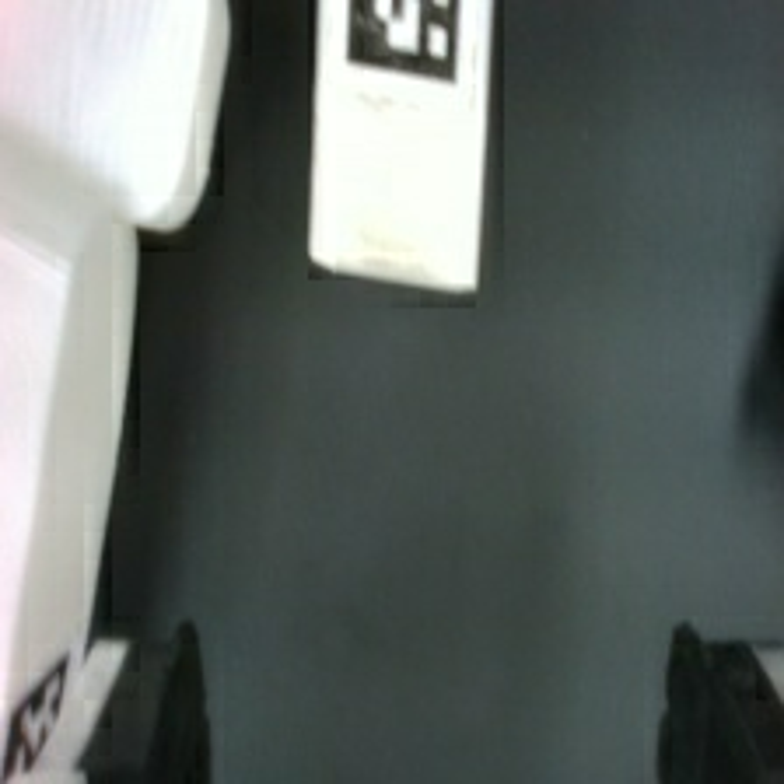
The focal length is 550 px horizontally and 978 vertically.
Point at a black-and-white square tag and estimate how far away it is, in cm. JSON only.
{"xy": [404, 36], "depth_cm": 10.0}
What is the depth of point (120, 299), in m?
0.12
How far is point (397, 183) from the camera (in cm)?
10.1
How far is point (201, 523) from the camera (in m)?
0.13
